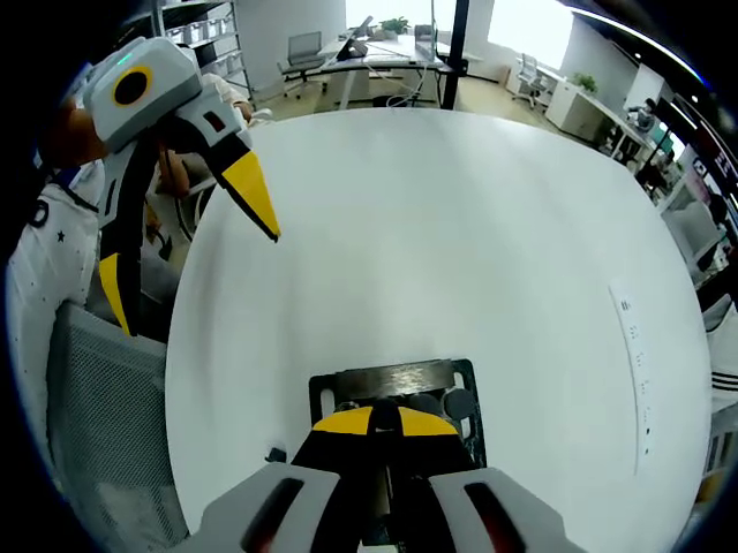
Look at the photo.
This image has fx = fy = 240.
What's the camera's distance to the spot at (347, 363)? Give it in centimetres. Approximately 19.9 centimetres.
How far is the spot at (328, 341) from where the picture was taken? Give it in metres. Its depth is about 0.207 metres.
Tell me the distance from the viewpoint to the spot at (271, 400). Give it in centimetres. It's 18.2 centimetres away.
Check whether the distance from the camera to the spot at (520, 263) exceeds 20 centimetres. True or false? True
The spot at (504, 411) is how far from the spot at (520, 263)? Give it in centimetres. About 16.1 centimetres, straight-line.
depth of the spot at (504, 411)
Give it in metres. 0.177 metres.
